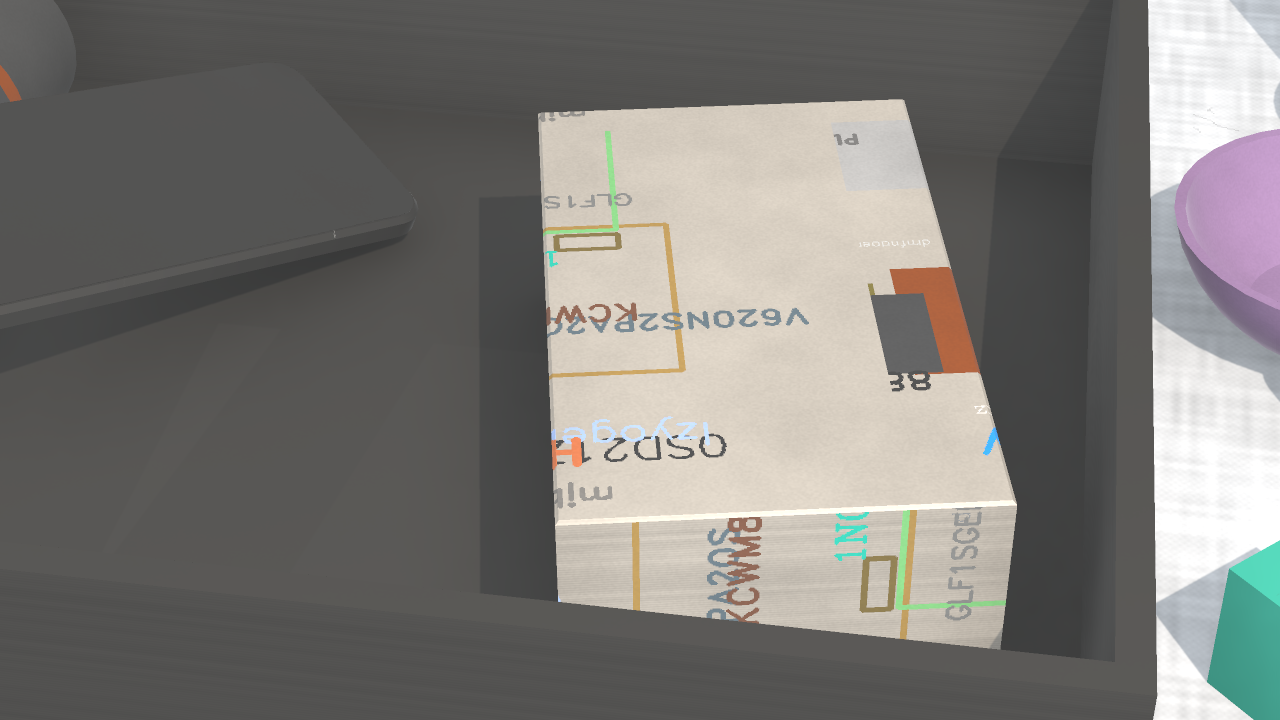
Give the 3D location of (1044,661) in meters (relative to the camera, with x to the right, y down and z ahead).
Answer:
(0.075, 0.056, 0.437)

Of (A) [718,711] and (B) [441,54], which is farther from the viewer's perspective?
(B) [441,54]

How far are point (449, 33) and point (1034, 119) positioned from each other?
0.584 ft

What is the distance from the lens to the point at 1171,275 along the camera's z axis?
0.663 m

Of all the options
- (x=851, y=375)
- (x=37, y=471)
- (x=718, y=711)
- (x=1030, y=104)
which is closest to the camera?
(x=718, y=711)

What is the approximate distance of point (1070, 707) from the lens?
435mm

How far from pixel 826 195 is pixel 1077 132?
0.143 m

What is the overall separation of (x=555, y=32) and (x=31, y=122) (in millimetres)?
161

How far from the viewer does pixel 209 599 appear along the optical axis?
0.455 meters

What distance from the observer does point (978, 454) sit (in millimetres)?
504

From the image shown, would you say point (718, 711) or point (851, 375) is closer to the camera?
point (718, 711)

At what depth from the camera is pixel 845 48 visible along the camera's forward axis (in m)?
0.692

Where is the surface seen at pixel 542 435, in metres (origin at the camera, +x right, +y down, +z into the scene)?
(-0.025, 0.019, 0.604)

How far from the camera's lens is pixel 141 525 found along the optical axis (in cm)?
57.8

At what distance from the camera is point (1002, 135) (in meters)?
0.702

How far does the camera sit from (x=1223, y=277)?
0.605 meters

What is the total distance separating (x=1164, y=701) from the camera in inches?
20.93

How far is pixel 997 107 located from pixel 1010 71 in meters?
0.013

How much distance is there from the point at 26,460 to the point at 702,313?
0.599 ft

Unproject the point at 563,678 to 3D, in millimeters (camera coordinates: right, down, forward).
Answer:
(-15, 61, 452)

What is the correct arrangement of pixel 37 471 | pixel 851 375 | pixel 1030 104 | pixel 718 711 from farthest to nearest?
pixel 1030 104
pixel 37 471
pixel 851 375
pixel 718 711

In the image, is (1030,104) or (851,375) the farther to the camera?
(1030,104)
